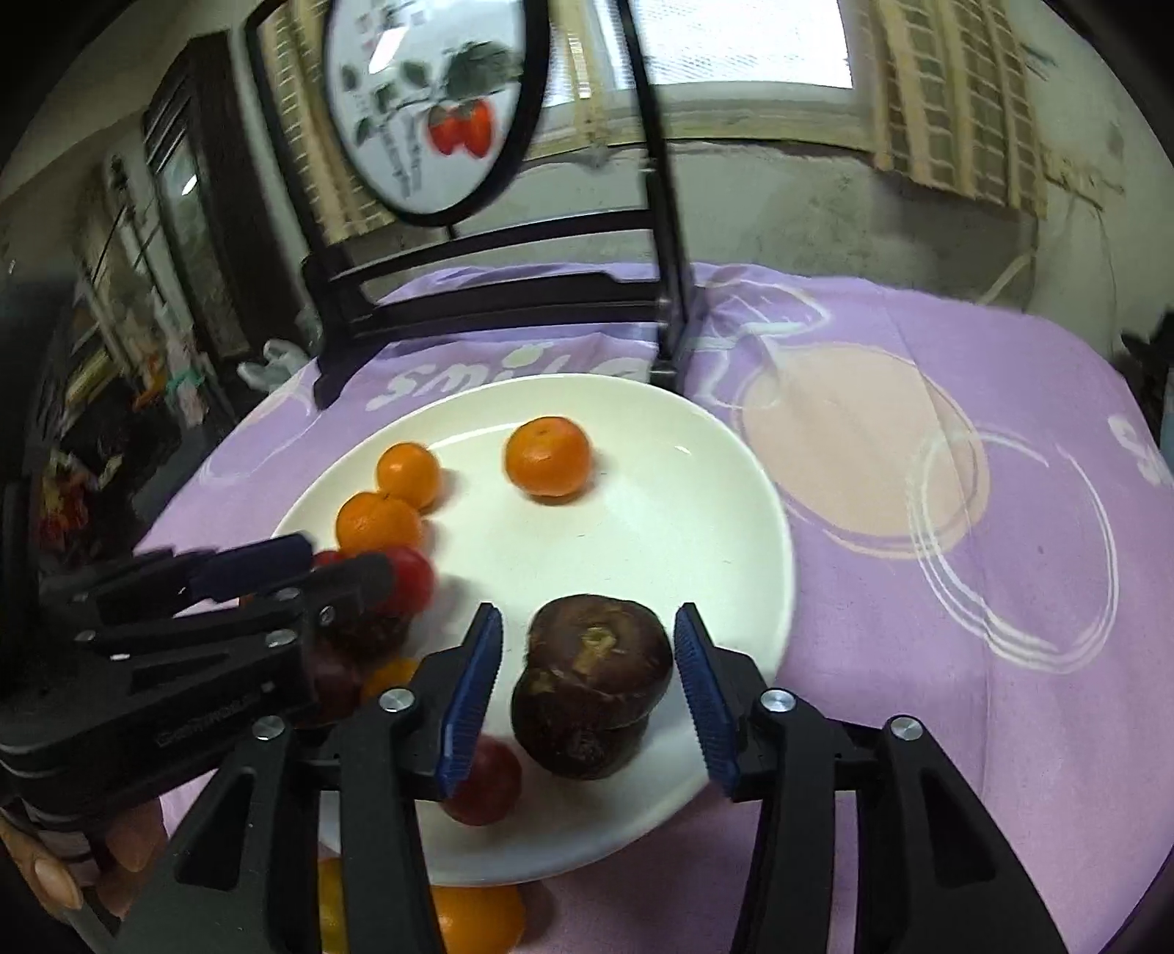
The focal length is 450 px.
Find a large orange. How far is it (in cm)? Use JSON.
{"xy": [548, 452], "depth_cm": 20.7}
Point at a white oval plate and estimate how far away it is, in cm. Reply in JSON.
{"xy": [682, 518], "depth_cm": 19.7}
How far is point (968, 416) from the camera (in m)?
0.194
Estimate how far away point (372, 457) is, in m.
0.254
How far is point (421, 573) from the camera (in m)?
0.166
